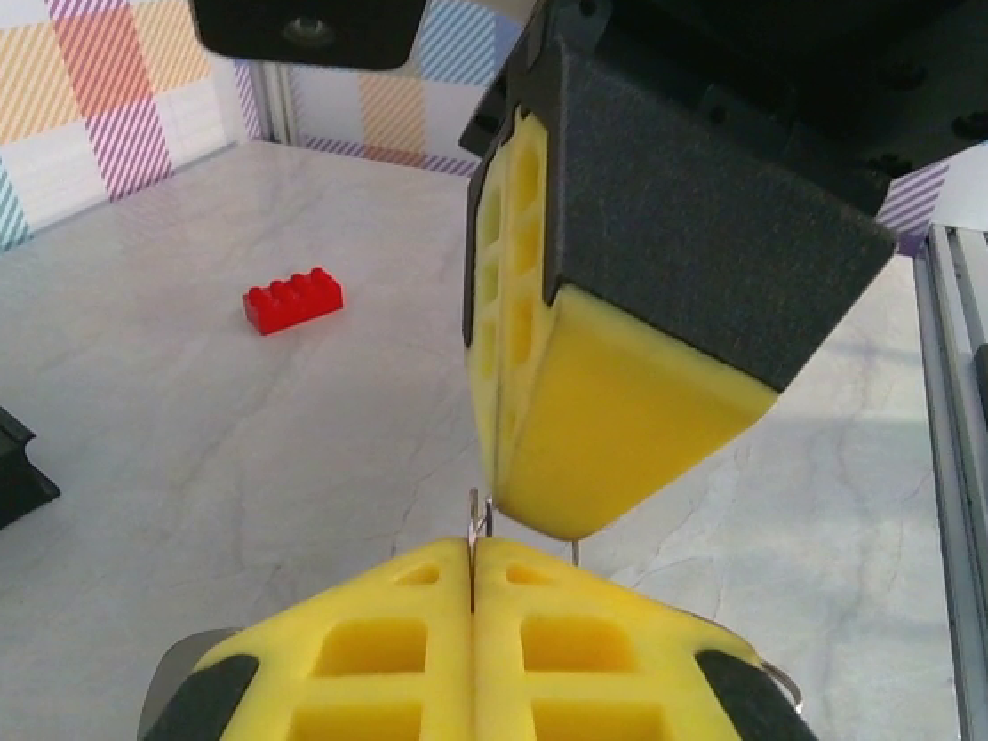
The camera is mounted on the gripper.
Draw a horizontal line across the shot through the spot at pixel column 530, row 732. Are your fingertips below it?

No.

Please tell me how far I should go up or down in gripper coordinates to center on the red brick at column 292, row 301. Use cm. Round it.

For the arm to point straight at the red brick at column 292, row 301, its up/down shift in the tool frame is 13 cm down.

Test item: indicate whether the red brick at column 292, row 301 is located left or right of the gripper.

Compared with the jaws, the red brick at column 292, row 301 is off to the left.

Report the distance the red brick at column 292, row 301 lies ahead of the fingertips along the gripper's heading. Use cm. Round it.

Along the tool axis, the red brick at column 292, row 301 sits beyond the tool tip by 38 cm.

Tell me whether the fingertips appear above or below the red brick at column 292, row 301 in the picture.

In the picture, the fingertips are below the red brick at column 292, row 301.

